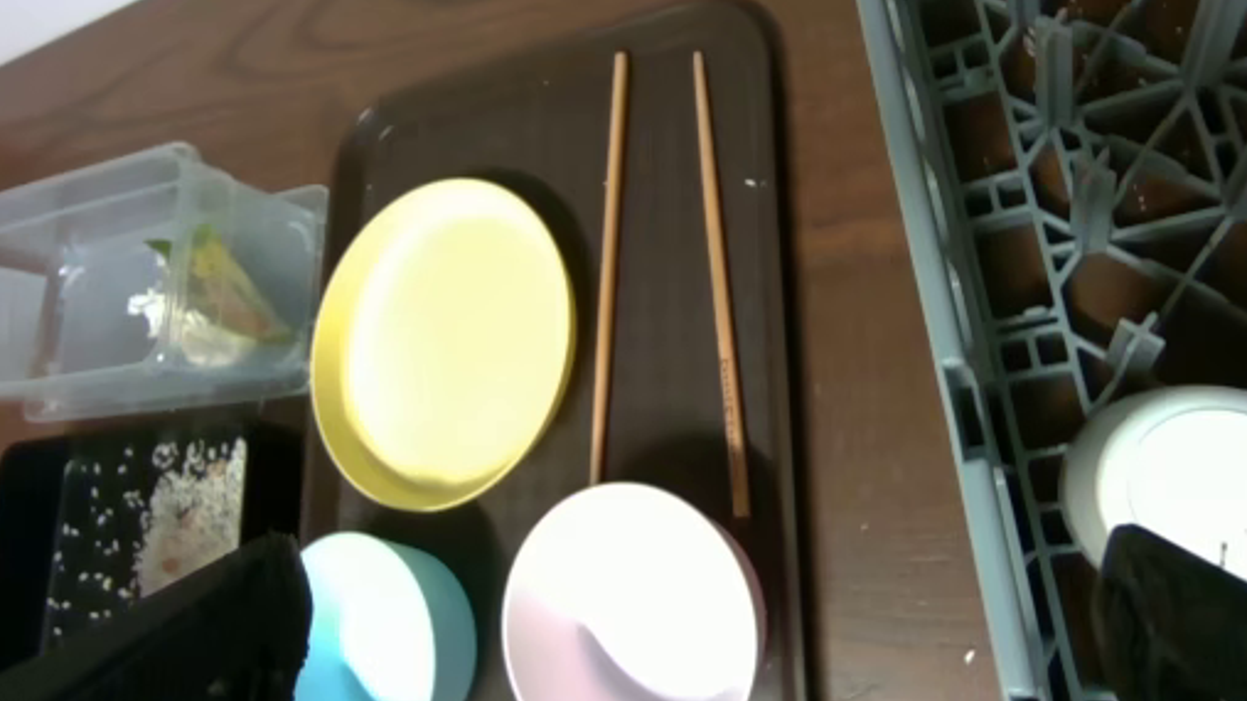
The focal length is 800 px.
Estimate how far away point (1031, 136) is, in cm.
33.2
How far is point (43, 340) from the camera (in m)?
0.620
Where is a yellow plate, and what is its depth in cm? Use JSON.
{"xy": [443, 320], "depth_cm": 45.9}
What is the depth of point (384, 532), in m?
0.450
